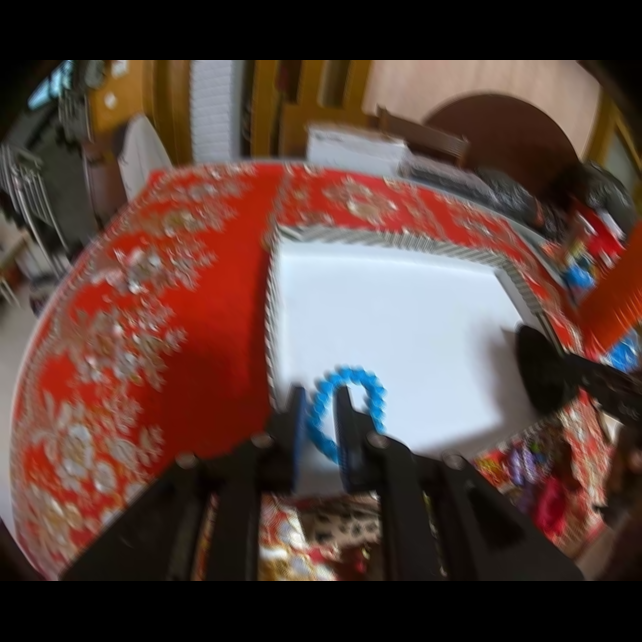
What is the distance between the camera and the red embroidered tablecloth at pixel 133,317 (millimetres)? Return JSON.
{"result_mm": 187}
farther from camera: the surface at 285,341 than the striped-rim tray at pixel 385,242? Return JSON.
{"result": false}
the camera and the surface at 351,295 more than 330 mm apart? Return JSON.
{"result": false}
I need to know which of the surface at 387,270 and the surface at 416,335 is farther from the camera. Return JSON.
{"result": "surface at 387,270"}
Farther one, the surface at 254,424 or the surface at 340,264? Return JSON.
{"result": "surface at 340,264"}
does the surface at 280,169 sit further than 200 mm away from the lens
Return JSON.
{"result": true}
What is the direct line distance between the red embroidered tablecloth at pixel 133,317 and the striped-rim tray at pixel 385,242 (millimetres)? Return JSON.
{"result_mm": 273}
